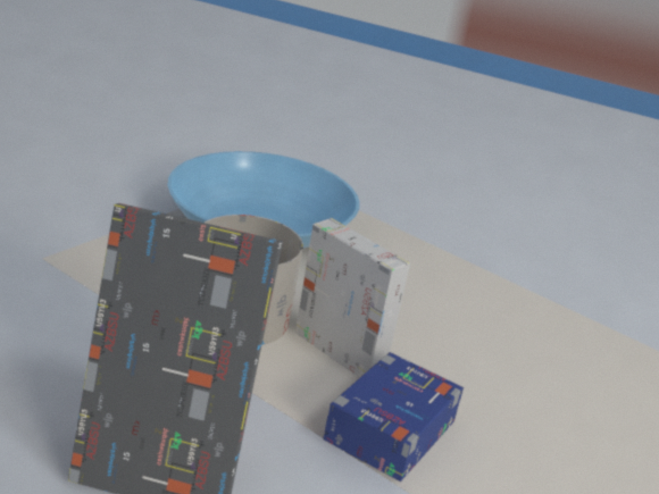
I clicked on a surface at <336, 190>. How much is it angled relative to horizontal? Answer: around 57 degrees
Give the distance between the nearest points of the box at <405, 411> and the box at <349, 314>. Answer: around 0.7 centimeters
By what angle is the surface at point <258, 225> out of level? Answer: around 89 degrees
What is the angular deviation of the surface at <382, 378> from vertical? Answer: around 90 degrees
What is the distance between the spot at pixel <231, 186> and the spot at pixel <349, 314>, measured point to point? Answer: around 24.7 centimeters
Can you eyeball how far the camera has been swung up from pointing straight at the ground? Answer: around 62 degrees
